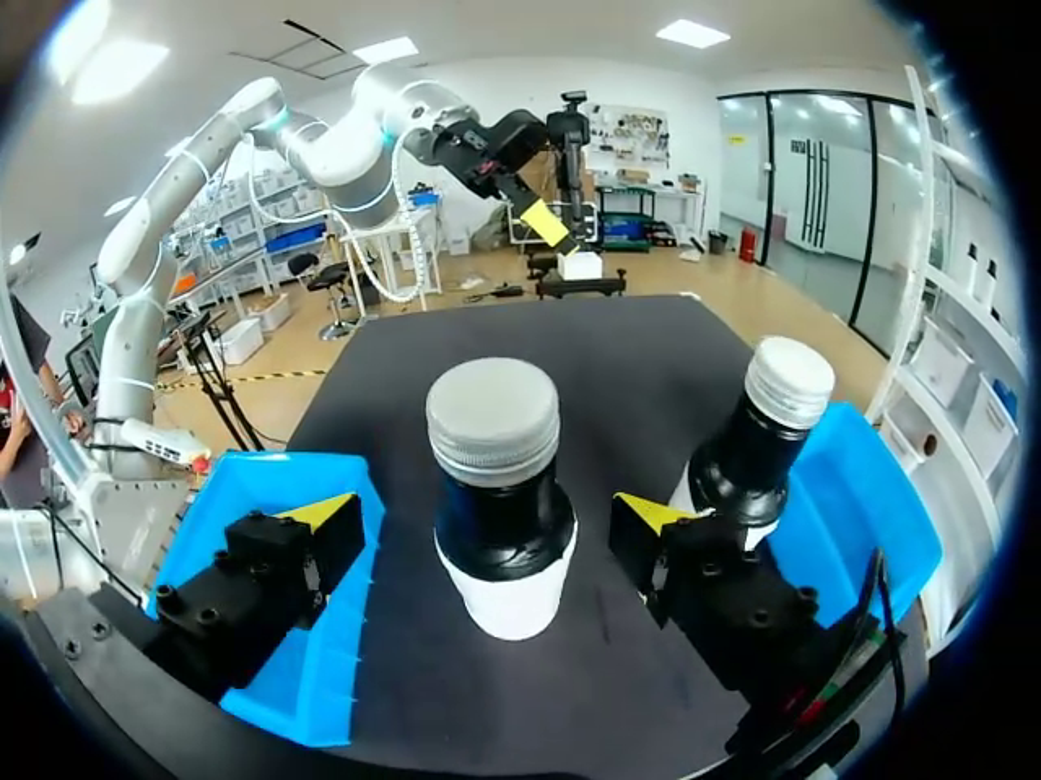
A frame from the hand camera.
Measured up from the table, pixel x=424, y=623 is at 0.000 m.
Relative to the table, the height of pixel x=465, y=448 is 0.191 m.
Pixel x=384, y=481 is 0.000 m above the table.
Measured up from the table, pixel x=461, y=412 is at 0.196 m.
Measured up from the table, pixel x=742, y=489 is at 0.138 m.
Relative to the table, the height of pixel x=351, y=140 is 0.325 m.
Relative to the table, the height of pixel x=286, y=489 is 0.038 m.
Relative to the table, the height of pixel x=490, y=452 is 0.190 m.
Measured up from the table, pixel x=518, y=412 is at 0.195 m.
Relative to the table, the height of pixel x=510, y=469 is 0.184 m.
